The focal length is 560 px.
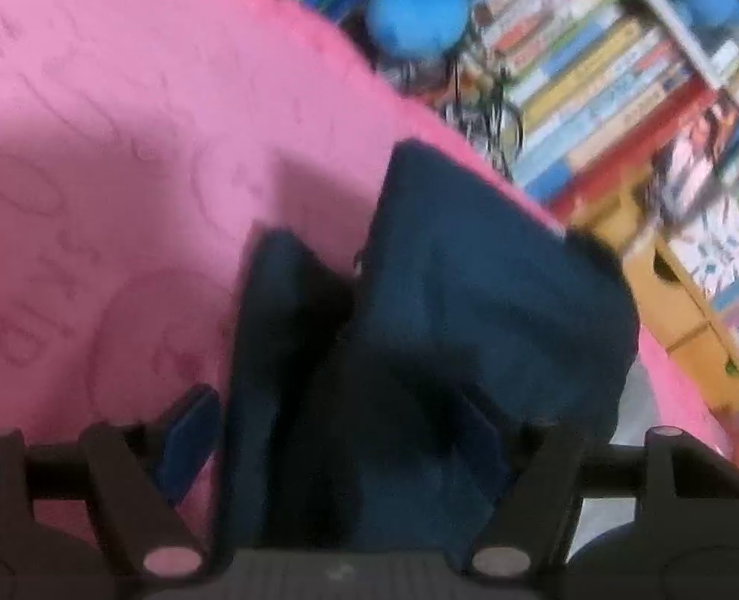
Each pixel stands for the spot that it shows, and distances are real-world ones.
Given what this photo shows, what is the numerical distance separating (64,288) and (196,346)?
4.6cm

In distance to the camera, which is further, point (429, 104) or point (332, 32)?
point (429, 104)

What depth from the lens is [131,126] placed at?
0.20 meters

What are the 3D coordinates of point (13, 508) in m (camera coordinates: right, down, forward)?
(-0.050, 0.031, 0.064)

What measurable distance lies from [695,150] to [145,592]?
1.995 ft

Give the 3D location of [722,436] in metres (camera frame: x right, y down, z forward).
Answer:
(0.508, 0.203, 0.670)

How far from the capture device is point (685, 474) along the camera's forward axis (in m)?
0.08

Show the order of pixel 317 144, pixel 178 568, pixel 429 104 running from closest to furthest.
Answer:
pixel 178 568 → pixel 317 144 → pixel 429 104

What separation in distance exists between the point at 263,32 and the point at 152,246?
214 mm

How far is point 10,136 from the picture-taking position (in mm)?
154

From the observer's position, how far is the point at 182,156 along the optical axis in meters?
0.21

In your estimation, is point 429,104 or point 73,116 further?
point 429,104

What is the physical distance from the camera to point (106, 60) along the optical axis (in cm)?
20.8

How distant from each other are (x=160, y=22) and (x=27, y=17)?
0.08m

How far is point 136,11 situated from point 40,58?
0.08 meters

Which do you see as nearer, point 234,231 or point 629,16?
point 234,231

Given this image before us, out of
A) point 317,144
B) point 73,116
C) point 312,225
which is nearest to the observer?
point 73,116

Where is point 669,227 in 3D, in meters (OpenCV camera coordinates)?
(0.327, -0.074, 0.540)

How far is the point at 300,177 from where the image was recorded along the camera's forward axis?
10.48 inches

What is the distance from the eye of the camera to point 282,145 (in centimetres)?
27.0

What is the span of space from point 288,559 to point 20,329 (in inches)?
4.31

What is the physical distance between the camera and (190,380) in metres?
0.16

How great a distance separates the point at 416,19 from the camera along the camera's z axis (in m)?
0.37
